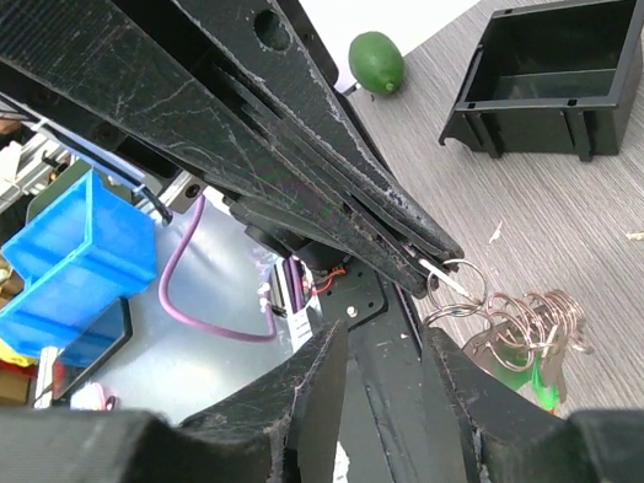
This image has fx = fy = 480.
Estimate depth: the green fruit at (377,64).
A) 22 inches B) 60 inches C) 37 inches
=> A)
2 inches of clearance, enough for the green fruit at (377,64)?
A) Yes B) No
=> B)
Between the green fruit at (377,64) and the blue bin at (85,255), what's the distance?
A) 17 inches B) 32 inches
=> A)
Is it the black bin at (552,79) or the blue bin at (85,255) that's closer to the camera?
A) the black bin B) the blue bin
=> A)
